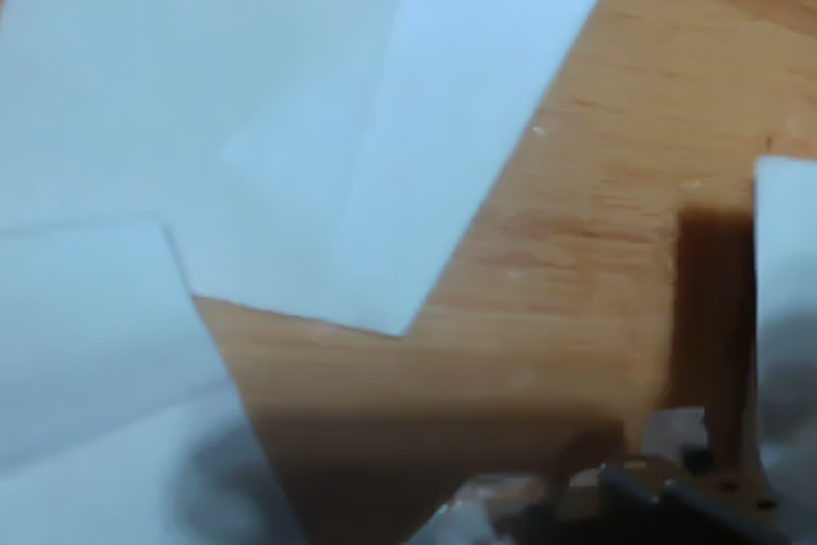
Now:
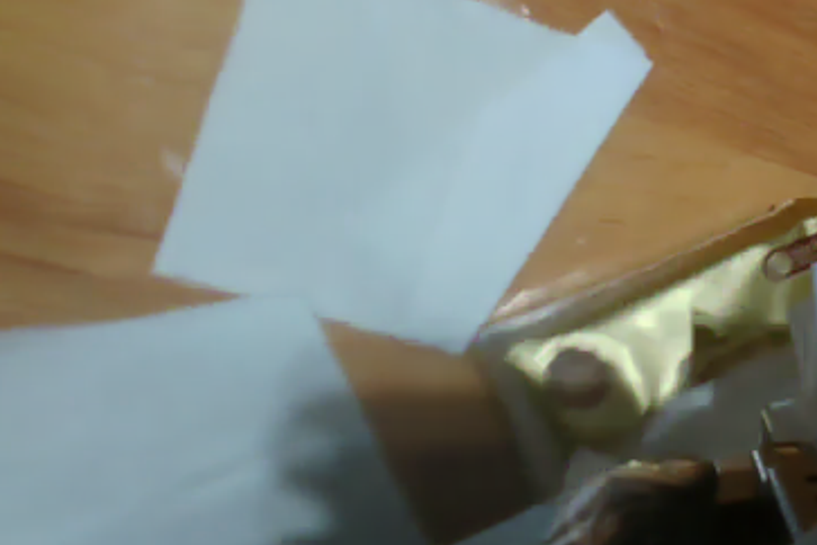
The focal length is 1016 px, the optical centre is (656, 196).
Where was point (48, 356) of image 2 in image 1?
out of view
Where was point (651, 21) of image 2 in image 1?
out of view
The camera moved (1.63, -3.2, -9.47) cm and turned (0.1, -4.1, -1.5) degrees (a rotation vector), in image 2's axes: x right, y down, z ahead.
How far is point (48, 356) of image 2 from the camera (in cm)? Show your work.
Same point in image 1: out of view, so can't triangulate
Depth by eye ≈ 30.8 cm
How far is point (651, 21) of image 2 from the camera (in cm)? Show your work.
Same point in image 1: out of view, so can't triangulate
Depth by eye ≈ 35.9 cm
